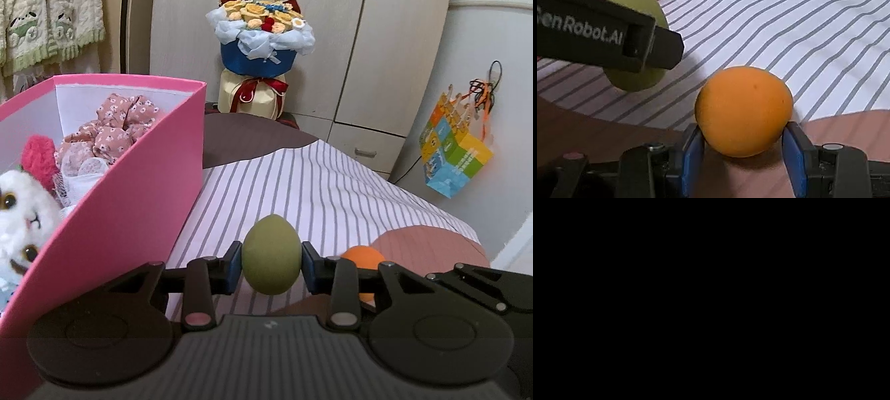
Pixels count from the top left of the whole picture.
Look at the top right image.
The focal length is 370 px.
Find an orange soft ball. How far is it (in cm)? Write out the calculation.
Position in the image: (743, 111)
Edge pixels: (718, 153), (765, 71)
Span in pixels = √((765 - 718)² + (153 - 71)²) = 95 px
Real span ≈ 3.7 cm
Depth = focal length × real span / span in pixels = 370 × 3.7 / 95 = 14.4 cm
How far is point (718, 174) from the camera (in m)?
0.164
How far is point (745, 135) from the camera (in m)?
0.136
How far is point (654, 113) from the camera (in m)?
0.195
